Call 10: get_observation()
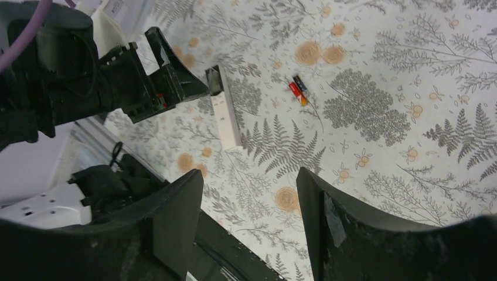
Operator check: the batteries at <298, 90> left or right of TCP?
right
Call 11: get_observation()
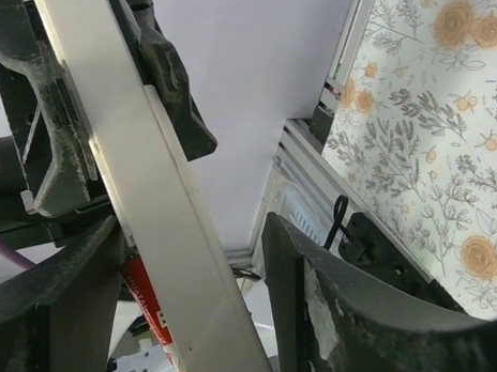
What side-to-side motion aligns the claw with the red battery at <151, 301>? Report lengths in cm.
1.2 centimetres to the left
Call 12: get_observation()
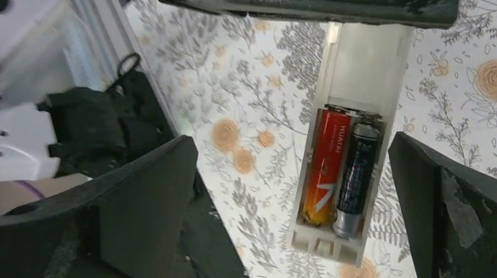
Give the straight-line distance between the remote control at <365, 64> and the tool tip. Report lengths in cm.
4.5 centimetres
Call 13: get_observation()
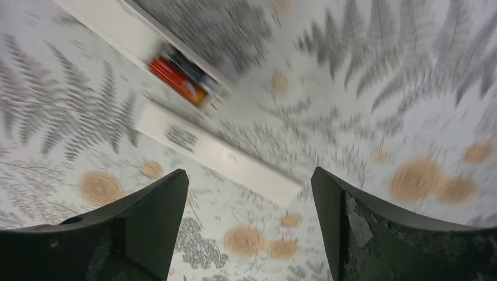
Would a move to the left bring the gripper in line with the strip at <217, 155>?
yes
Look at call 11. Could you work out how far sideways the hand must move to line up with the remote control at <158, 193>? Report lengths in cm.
1.0 centimetres to the left
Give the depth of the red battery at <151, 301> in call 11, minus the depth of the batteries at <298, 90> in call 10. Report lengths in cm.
-27.3 centimetres
